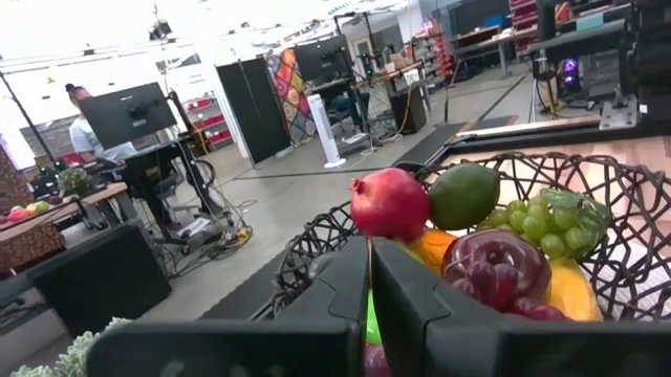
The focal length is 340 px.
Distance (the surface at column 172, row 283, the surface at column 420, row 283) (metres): 3.1
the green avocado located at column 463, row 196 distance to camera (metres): 0.3
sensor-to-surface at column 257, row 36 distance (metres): 5.2
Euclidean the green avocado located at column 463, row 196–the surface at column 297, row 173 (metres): 3.8
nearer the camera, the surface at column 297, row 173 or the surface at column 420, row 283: surface at column 420, row 283
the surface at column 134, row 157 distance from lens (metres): 2.9
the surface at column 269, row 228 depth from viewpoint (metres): 3.0
